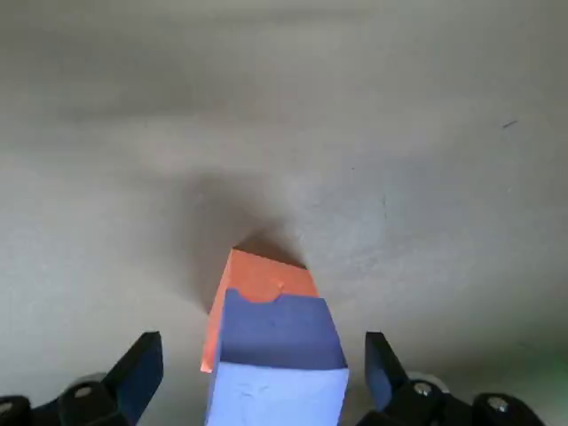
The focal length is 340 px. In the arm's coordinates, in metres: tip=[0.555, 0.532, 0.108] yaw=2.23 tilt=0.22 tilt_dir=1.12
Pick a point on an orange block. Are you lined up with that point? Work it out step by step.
Orange block: pixel (261, 279)
Spot straight below the gripper: (266, 334)
Gap right in the picture ≈ -0.001 m
Gap up in the picture ≈ -0.003 m
Picture right, in the arm's axes = (cos(yaw), sin(yaw)) = (cos(2.23), sin(2.23)) = (-0.612, 0.790)
Picture up, in the arm's axes = (-sin(yaw), cos(yaw)) = (-0.790, -0.612)
Move = gap right × picture right + gap up × picture up = -0.001 × (-0.612, 0.790) + (-0.003) × (-0.790, -0.612) = (0.003, 0.001) m
New position = tip + move = (0.555, 0.532) + (0.003, 0.001) = (0.558, 0.533) m
Length of the move = √(0.003² + 0.001²) = 0.003 m
Lined up (within 0.02 m)? 0.003 < 0.02, so yes
